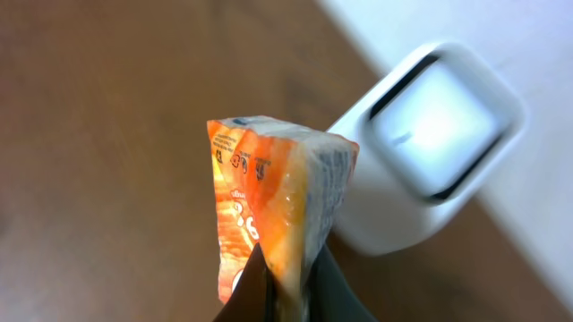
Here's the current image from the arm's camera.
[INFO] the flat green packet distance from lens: No flat green packet in view.
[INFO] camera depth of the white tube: No white tube in view.
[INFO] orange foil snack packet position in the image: [269, 197]
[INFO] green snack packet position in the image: Not visible.
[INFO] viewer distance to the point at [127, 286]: 16.4 centimetres.
